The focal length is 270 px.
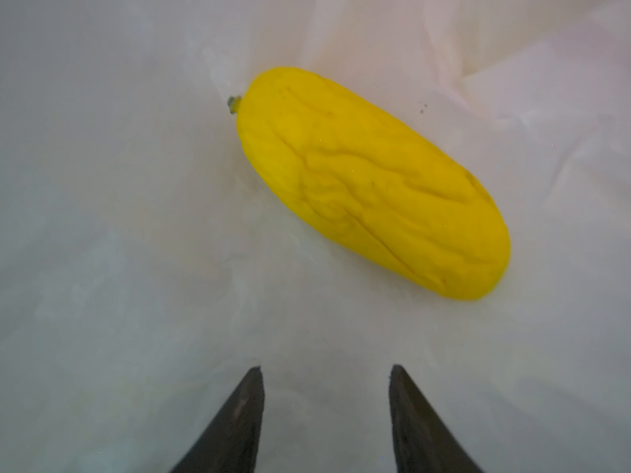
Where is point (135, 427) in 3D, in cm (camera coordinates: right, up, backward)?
(-6.8, -6.8, -10.5)

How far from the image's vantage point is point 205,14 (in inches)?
5.00

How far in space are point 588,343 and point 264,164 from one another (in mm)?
200

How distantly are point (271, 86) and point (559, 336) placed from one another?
193 millimetres

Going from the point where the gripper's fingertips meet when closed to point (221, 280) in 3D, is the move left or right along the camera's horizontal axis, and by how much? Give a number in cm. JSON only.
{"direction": "left", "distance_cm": 4.2}

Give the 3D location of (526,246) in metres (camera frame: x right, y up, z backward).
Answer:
(0.120, -0.005, -0.147)

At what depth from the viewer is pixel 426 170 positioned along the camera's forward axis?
99 mm

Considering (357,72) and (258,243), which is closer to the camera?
(258,243)

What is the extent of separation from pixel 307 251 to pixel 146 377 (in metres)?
0.08

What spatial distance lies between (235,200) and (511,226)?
14.9 centimetres

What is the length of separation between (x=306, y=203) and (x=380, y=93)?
0.253ft

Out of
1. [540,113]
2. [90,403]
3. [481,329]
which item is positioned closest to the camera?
[90,403]

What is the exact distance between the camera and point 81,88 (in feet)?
0.38

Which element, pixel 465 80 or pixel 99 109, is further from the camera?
pixel 465 80

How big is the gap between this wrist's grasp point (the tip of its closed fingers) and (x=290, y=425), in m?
0.04

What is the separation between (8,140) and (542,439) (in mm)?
275

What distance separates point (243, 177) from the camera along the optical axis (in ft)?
0.40

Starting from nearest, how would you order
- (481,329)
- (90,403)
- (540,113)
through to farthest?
(90,403), (481,329), (540,113)

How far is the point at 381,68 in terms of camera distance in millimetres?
143

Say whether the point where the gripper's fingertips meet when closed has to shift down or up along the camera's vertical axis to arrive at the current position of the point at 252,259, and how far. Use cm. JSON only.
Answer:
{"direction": "up", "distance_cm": 3.9}

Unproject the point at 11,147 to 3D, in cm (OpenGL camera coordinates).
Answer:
(-11.9, 3.3, -10.8)

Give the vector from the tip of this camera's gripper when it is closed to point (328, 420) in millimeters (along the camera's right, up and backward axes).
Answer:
(3, -27, -22)

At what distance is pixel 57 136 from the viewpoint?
11.1 cm

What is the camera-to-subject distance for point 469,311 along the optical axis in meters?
0.14

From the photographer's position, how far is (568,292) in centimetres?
14.9

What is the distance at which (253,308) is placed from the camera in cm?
11.6
